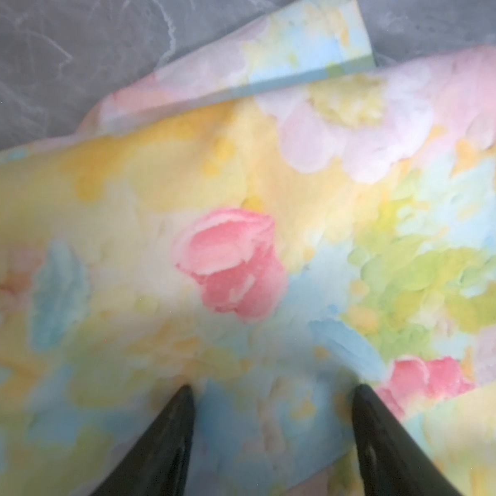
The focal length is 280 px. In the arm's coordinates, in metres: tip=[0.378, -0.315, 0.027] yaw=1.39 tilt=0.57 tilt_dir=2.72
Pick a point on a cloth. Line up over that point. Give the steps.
Cloth: pixel (265, 249)
Where the gripper would land: (277, 400)
Gap right in the image ≈ -0.006 m
Gap up in the image ≈ 0.048 m
Image right, in the arm's axes = (cos(yaw), sin(yaw)) = (cos(1.39), sin(1.39)) = (0.180, 0.984)
Image up, in the arm's axes = (-sin(yaw), cos(yaw)) = (-0.984, 0.180)
Move = gap right × image right + gap up × image up = -0.006 × (0.180, 0.984) + 0.048 × (-0.984, 0.180) = (-0.048, 0.003) m
Goal = tip + move = (0.378, -0.315) + (-0.048, 0.003) = (0.330, -0.312) m
Distance to move = √((-0.048)² + 0.003²) = 0.048 m
Lined up before moving (within 0.02 m)? 0.048 ≥ 0.02, so no
